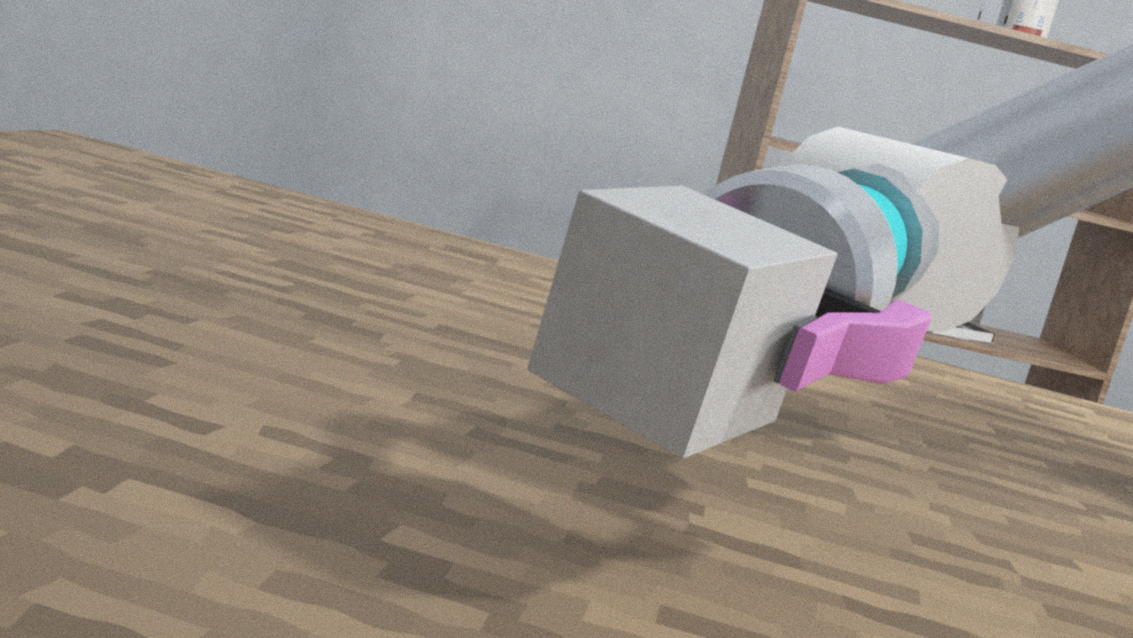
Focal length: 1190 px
How much distance separates the camera from the block at 675,313, in millimetres?
Roughly 325 millimeters
How much distance separates the camera from point 1047,190, in millimetres?
Roughly 550 millimeters
How much distance separates the camera from point 587,324, in millimetres?
Roughly 342 millimeters
How much distance separates the camera from point 744,631, in millimetres?
Roughly 347 millimeters
How much distance separates the camera from point 482,145, in millimetres?
Roughly 3882 millimeters
How much distance separates the camera from point 725,332, in millimetres?
Roughly 316 millimeters
How far do you reckon point 587,324 is from the block at 675,313, in millimetres?
Roughly 30 millimeters
